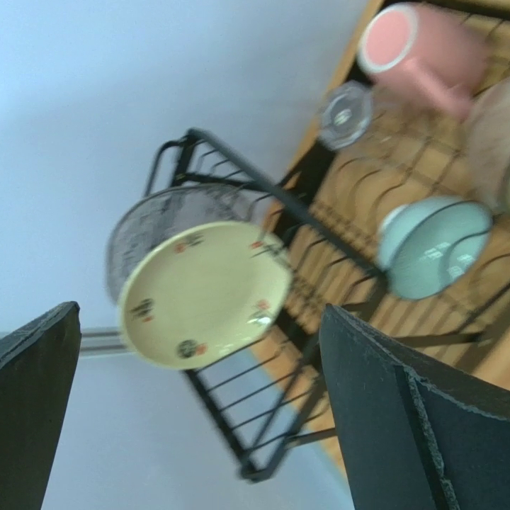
is the cream plate located at x=204, y=292 thinner than 40 cm across
Options: No | Yes
Yes
Guess how far the dish rack located at x=424, y=323 is from the lens.
Options: 51 cm | 28 cm
51 cm
What's the 3D distance the dish rack located at x=424, y=323 to the cream plate located at x=204, y=292?
Options: 52 cm | 28 cm | 99 cm
28 cm
Tell me the distance from the viewpoint to the cream plate located at x=204, y=292.
Options: 40 cm | 74 cm
40 cm
